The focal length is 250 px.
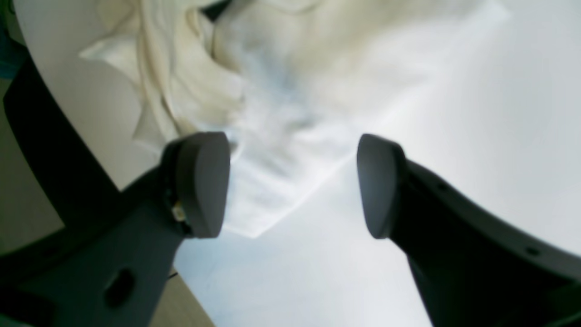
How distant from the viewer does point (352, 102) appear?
0.508ft

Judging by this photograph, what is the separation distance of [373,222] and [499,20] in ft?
0.489

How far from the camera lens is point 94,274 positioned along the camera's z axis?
5.4 cm

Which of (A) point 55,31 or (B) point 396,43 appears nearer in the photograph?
(B) point 396,43

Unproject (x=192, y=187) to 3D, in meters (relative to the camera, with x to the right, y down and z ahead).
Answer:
(-0.031, 0.007, 0.079)

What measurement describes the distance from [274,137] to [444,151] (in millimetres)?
108

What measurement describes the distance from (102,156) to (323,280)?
218 mm

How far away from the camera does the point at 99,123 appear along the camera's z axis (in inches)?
8.57

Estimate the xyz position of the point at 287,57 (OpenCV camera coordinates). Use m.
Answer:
(-0.002, -0.066, 0.154)

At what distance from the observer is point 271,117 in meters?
0.153

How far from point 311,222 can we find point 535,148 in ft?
0.487

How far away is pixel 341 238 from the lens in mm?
182

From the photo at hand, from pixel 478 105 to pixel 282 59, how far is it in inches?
4.85

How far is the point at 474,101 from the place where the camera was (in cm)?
15.1

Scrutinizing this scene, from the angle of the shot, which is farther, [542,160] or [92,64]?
[92,64]

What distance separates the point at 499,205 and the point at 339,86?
0.422 ft

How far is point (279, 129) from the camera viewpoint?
0.155 metres

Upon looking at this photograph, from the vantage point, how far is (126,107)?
0.207m

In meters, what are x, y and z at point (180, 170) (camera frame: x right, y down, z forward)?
(-0.035, 0.002, 0.078)

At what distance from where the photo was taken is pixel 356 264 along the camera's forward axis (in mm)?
182
